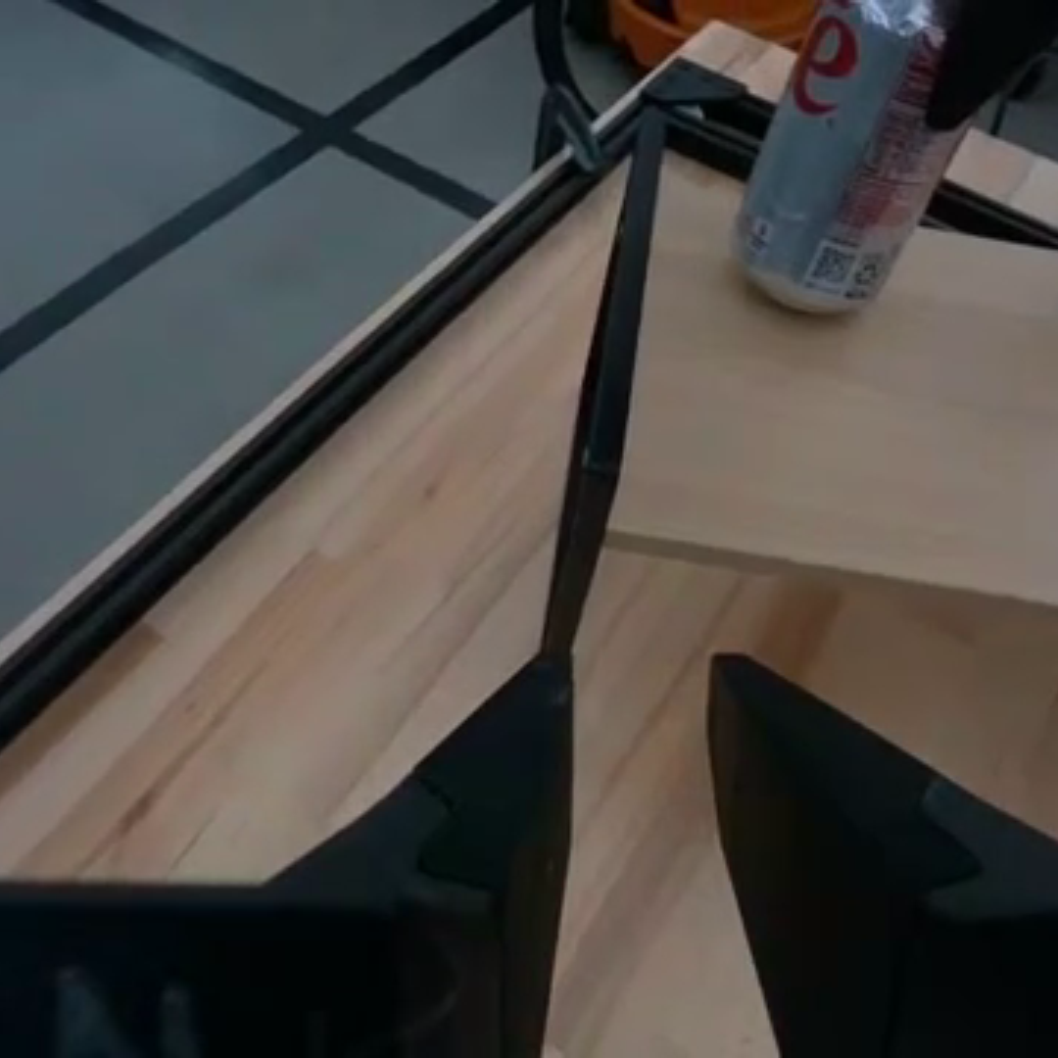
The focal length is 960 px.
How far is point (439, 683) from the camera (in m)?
0.440
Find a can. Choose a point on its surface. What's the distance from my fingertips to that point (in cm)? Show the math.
Where the fingertips would meet: at (650, 705), depth ~ 11.0 cm
Can: at (853, 157), depth ~ 32.6 cm
Ahead = object depth - fingertip depth = 32.6 - 11.0 = 21.6 cm
Right of the fingertips ~ 9.0 cm
Down from the fingertips ~ -15.0 cm
Total distance = sqrt(ahead**2 + right**2 + down**2) = sqrt(21.6**2 + 9.0**2 + (-15.0)**2) = 27.8 cm
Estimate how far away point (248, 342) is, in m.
1.700
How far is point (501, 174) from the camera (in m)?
2.077
